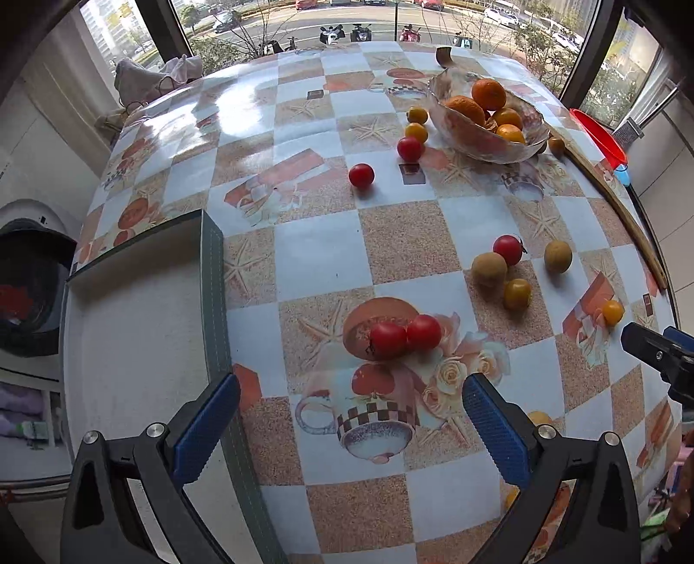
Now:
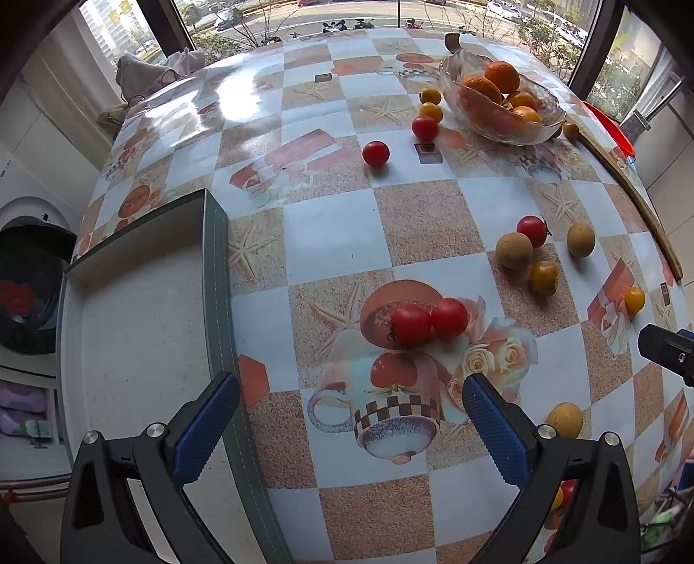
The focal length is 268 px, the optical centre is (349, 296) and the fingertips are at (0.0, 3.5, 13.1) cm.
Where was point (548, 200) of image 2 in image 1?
[528, 218]
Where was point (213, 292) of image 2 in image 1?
[210, 306]
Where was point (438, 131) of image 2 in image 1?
[423, 150]
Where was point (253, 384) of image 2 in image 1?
[246, 390]
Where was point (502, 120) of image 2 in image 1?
[485, 140]
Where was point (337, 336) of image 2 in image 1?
[322, 348]
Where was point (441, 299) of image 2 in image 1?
[417, 315]
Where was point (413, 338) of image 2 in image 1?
[390, 351]
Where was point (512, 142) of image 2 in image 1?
[495, 161]
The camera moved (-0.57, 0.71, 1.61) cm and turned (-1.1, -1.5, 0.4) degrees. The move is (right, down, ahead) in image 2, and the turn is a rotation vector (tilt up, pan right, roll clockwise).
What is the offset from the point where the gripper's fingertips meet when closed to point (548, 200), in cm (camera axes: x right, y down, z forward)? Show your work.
Same point in image 1: (528, 218)
Lens distortion: too large to triangulate
Estimated depth ≈ 16.9 cm
Right of the camera ≈ 16.8 cm
Down from the camera ≈ -8.1 cm
From the fingertips = (right, down, depth) − fingertips = (16.8, -8.1, 16.9) − (0.0, 3.5, 13.1) = (16.8, -11.6, 3.8) cm
Is that point where the fingertips would close? no
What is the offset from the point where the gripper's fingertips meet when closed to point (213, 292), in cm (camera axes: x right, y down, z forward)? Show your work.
Same point in image 1: (210, 306)
Lens distortion: too large to triangulate
Estimated depth ≈ 14.0 cm
Right of the camera ≈ -7.8 cm
Down from the camera ≈ -0.2 cm
From the fingertips = (right, down, depth) − fingertips = (-7.8, -0.2, 14.0) − (0.0, 3.5, 13.1) = (-7.8, -3.7, 0.9) cm
Is that point where the fingertips would close? no
